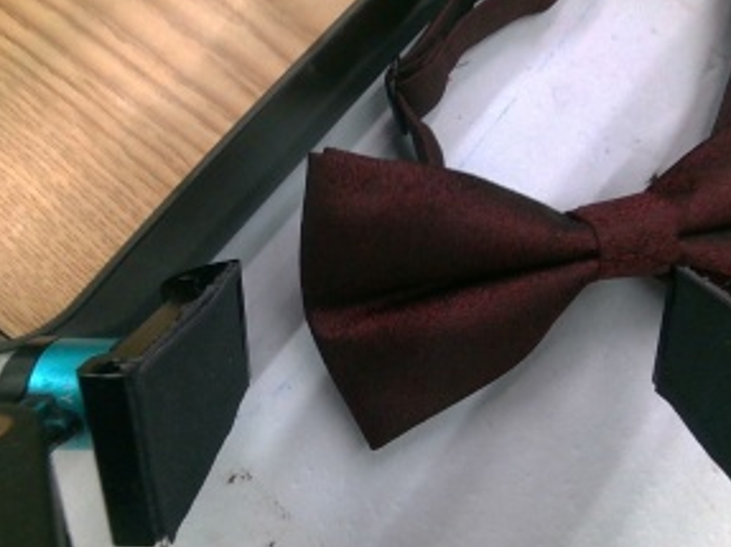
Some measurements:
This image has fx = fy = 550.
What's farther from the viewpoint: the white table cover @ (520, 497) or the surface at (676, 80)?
surface at (676, 80)

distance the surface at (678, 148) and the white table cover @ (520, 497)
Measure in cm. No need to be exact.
9

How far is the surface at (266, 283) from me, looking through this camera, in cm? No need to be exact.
13

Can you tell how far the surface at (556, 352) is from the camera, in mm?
120

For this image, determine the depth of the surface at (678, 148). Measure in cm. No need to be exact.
13

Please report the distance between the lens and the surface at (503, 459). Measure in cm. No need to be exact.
12

